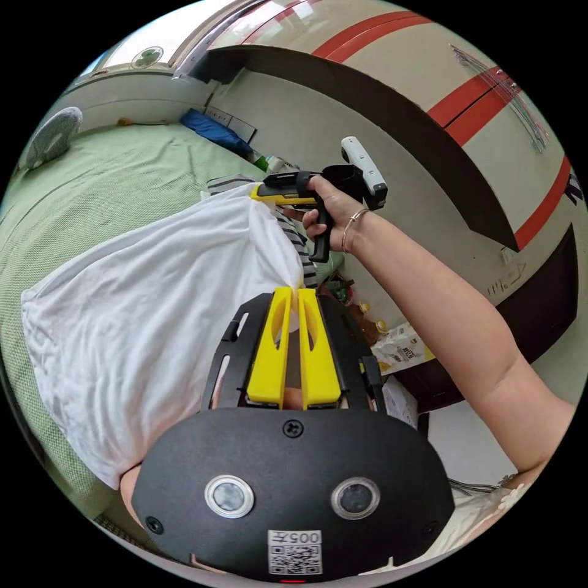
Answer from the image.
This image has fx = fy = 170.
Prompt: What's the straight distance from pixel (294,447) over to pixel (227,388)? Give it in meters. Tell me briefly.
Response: approx 0.035 metres

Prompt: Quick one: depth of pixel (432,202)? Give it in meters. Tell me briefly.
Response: Close to 0.630 metres.

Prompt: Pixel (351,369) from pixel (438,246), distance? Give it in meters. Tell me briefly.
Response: Looks like 1.036 metres.

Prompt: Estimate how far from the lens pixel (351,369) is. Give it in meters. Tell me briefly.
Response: Roughly 0.071 metres.

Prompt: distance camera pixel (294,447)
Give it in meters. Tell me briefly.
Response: Pixel (294,447) sits about 0.041 metres away.

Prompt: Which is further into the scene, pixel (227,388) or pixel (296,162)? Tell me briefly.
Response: Probably pixel (296,162).

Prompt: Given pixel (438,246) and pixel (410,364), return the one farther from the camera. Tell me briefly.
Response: My answer is pixel (410,364).

